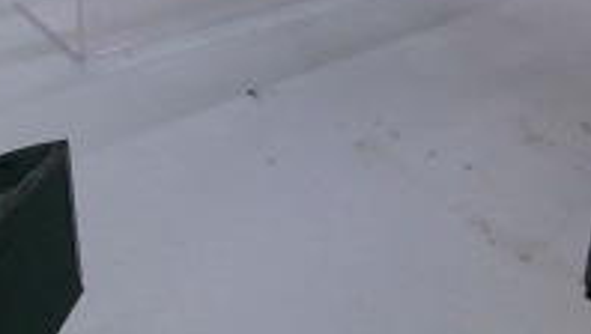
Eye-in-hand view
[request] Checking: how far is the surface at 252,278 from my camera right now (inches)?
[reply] Roughly 7 in.
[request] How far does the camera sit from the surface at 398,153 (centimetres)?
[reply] Roughly 25 cm.
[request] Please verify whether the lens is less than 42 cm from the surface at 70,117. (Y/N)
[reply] Y.
